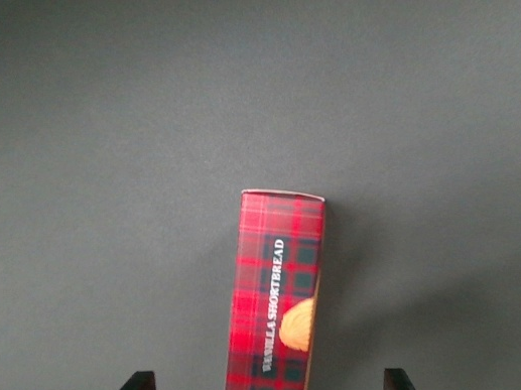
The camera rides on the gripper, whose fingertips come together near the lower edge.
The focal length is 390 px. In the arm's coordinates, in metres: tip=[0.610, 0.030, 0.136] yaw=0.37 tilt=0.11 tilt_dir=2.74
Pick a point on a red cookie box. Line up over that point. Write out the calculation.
Red cookie box: pixel (274, 328)
Going straight down, the gripper lands at: (277, 345)
Gap right in the image ≈ -0.001 m
Gap up in the image ≈ 0.009 m
Image right, in the arm's axes = (cos(yaw), sin(yaw)) = (cos(0.37), sin(0.37)) = (0.932, 0.362)
Image up, in the arm's axes = (-sin(yaw), cos(yaw)) = (-0.362, 0.932)
Move = gap right * image right + gap up * image up = -0.001 * (0.932, 0.362) + 0.009 * (-0.362, 0.932) = (-0.004, 0.008) m
Goal = tip + move = (0.610, 0.030) + (-0.004, 0.008) = (0.606, 0.038) m
Length of the move = sqrt((-0.004)^2 + 0.008^2) = 0.009 m
Lined up already (within 0.02 m)? 0.009 < 0.02, so yes
